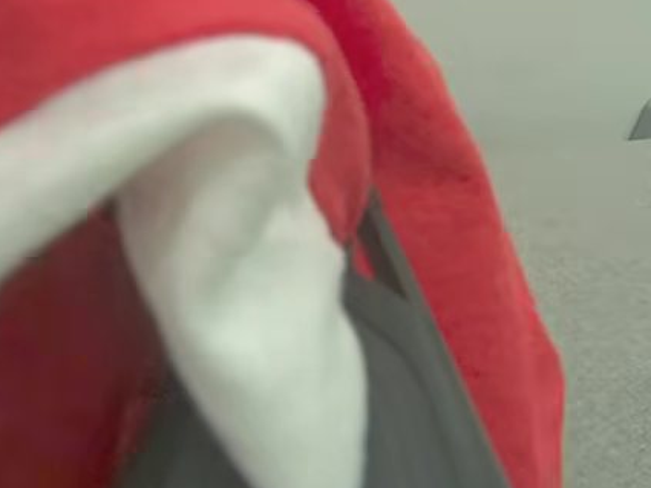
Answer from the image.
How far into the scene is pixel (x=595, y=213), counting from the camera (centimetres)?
42cm
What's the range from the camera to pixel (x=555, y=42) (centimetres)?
84cm
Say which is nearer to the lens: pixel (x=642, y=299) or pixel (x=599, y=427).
pixel (x=599, y=427)
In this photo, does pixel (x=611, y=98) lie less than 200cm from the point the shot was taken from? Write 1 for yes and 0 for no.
1
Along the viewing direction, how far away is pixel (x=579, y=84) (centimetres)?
92cm
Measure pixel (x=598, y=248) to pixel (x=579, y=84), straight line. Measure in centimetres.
59cm
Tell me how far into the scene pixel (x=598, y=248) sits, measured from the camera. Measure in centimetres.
39cm
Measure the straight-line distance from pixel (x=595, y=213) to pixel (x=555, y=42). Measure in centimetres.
48cm
